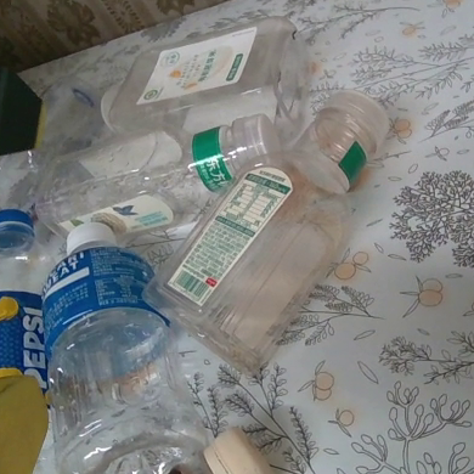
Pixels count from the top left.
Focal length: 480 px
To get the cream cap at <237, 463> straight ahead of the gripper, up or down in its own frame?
down
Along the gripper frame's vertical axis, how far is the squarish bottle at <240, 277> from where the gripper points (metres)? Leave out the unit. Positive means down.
0.046
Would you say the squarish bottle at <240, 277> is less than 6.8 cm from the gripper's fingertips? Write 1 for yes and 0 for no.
0
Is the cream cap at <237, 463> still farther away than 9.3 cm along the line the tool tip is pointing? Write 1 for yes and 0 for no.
0
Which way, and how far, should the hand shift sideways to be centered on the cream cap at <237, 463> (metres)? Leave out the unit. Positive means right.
-0.016
